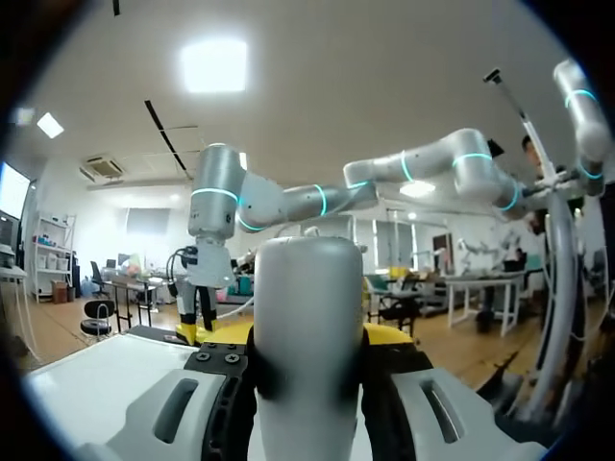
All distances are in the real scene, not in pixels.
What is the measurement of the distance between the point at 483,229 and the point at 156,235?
7274 mm

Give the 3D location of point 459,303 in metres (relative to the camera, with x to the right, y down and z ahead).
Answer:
(3.155, 1.419, 3.358)

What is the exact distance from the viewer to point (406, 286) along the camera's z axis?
2.461 metres

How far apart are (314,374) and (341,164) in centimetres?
339.9

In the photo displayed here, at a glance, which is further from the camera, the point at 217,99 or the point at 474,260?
the point at 474,260

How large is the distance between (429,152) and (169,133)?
9.610ft

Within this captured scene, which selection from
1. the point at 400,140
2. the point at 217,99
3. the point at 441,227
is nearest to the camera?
the point at 217,99

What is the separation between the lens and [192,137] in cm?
218.0

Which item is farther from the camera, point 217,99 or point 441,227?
point 441,227

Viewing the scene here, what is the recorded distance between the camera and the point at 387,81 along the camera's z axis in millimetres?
1433

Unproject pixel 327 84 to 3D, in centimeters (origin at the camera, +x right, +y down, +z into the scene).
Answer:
(14.4, -149.6, 157.8)

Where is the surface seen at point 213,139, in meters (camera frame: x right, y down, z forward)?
(-1.345, -1.340, 2.314)

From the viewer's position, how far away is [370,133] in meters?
2.326

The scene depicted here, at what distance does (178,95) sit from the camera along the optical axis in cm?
138.9

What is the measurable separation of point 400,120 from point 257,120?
1.721 metres

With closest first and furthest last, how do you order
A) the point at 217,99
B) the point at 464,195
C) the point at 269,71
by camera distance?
1. the point at 464,195
2. the point at 269,71
3. the point at 217,99

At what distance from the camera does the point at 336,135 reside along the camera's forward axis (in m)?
2.437

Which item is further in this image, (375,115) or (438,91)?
(375,115)

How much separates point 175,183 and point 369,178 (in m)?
3.972

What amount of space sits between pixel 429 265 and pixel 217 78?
542.0cm

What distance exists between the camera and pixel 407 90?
4.934 ft

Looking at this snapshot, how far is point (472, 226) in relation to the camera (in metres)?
3.218

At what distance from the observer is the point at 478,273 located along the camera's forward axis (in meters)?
2.694
